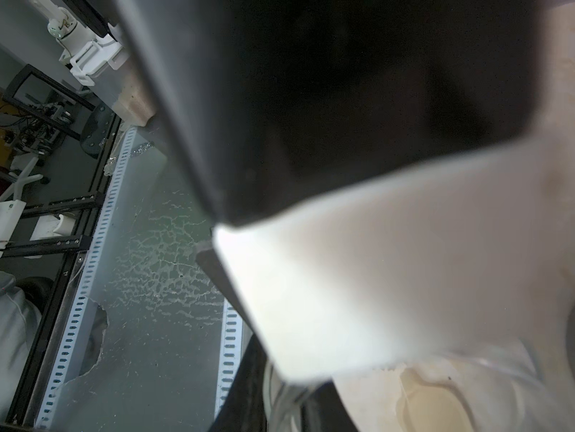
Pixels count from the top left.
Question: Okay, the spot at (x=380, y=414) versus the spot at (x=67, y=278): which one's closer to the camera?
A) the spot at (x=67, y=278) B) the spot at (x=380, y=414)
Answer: B

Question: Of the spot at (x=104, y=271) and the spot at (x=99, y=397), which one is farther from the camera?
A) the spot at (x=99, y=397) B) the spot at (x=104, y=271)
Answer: B

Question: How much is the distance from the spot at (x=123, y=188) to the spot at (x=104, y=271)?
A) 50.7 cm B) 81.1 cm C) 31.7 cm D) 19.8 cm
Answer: D

